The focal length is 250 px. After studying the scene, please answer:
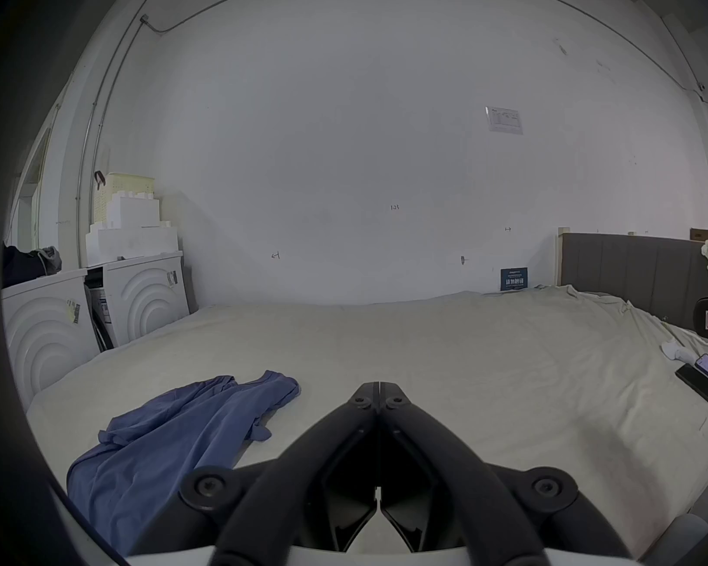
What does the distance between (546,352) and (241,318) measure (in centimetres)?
113.4

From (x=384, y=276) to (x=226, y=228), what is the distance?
939 millimetres

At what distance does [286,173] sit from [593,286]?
1.62 m

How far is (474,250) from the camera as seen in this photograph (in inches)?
45.60

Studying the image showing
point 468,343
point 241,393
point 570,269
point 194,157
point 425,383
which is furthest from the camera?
point 194,157

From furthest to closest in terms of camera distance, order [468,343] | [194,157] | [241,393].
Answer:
[194,157]
[468,343]
[241,393]

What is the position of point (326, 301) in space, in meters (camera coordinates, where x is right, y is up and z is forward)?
(-0.146, -0.099, 1.292)

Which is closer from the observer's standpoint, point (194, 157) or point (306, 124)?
point (306, 124)

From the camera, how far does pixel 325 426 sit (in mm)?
77

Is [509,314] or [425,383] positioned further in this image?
[509,314]

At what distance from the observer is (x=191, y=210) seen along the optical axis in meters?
1.30

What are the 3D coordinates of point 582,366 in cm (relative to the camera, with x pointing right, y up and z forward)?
(52.6, -20.3, 38.4)

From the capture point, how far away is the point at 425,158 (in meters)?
1.10

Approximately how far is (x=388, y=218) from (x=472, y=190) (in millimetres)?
463

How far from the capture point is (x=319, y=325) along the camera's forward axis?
2.949 ft

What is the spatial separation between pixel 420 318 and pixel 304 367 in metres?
0.47

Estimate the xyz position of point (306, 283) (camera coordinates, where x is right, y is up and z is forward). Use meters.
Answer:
(-0.252, -0.002, 1.288)

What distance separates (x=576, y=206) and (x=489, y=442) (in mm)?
1506

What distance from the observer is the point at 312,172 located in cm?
118.3

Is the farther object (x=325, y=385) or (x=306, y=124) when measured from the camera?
(x=306, y=124)

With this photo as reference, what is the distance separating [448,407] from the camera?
1.305 feet

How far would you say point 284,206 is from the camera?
4.043ft

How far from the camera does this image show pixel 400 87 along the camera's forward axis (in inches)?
40.87
